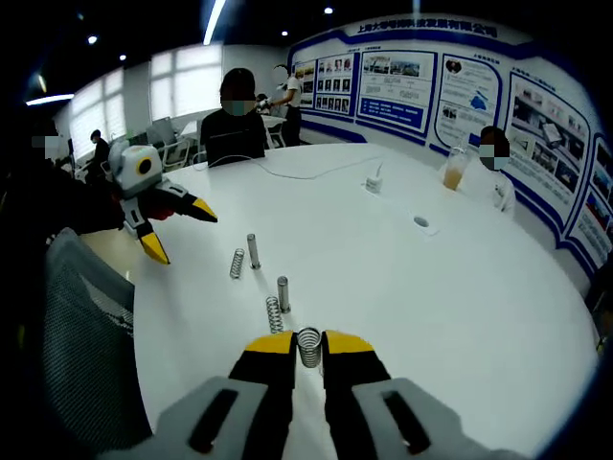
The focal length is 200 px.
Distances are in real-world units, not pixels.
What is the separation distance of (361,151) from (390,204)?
545 mm

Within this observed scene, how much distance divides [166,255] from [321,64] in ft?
12.97

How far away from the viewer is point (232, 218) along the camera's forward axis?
0.40 metres

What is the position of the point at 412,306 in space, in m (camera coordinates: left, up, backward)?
(-0.148, -0.100, -0.254)

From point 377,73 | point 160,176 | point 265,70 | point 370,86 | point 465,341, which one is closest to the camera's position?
point 465,341

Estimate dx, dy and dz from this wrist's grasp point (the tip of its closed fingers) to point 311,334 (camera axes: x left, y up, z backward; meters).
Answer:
(0.003, -0.001, 0.007)

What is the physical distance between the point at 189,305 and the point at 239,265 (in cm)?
10.0

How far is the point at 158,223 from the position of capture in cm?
37.4

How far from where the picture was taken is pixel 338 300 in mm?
262

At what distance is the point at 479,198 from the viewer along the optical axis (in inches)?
25.24

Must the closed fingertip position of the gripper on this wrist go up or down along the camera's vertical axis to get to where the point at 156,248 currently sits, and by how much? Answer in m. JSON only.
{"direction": "up", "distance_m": 0.048}

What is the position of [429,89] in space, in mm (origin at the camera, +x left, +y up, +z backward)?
(-1277, 1575, -1434)

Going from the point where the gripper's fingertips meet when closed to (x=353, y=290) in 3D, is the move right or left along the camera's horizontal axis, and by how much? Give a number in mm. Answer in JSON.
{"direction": "right", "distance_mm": 58}

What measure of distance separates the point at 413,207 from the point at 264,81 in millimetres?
4840

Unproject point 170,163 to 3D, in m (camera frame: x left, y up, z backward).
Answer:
(1.539, 0.811, -1.724)

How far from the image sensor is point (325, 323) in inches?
9.19

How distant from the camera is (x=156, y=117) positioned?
2.80 m

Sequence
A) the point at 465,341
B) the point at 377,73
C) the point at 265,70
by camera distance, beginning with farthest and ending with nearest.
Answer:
the point at 265,70 > the point at 377,73 > the point at 465,341

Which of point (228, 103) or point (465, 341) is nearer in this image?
point (465, 341)

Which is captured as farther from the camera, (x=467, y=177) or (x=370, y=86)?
(x=370, y=86)

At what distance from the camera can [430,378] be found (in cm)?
16.6

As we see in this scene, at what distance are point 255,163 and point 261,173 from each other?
0.12 m

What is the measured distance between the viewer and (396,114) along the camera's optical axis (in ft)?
6.47

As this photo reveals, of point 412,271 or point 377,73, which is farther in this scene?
point 377,73

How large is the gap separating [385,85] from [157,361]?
2922mm

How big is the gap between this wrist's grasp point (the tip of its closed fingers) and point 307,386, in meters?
0.10

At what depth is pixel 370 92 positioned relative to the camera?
2.14 m
